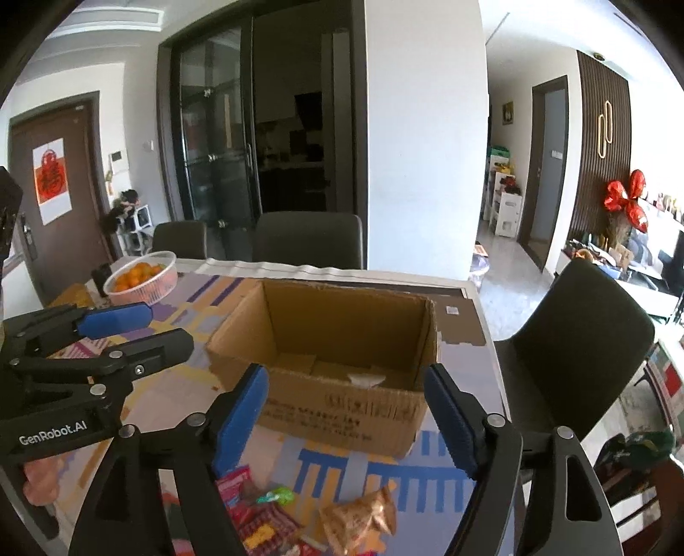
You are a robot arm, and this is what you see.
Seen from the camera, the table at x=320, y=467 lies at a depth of 10.8 inches.
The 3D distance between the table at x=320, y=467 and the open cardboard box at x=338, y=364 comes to 6.8 inches.
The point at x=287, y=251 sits 32.5 inches from the camera.
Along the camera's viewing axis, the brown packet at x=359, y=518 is 7.5 inches out.
